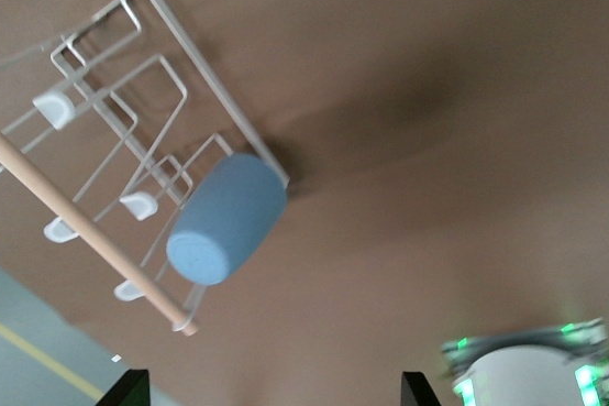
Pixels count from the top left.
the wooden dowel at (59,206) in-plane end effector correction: left by 15.7 cm, up by 5.8 cm
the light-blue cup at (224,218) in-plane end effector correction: left by 5.0 cm, up by 4.7 cm
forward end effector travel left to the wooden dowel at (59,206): 13.1 cm
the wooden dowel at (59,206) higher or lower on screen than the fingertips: higher
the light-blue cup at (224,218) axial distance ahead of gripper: 16.2 cm
